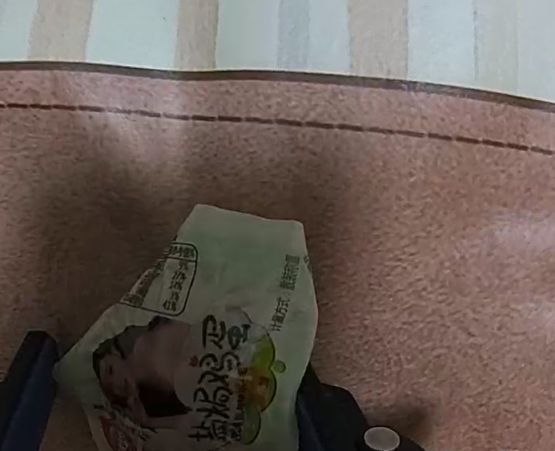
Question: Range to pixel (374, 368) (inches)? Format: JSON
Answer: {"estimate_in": 4}

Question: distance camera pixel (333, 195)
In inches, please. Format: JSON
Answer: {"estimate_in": 4}

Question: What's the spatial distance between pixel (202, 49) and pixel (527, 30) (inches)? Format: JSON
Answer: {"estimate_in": 3}

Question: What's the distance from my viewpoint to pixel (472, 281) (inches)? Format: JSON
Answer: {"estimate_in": 4}

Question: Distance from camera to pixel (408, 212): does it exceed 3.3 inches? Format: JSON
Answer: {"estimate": true}

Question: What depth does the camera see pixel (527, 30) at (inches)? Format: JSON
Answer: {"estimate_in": 4}

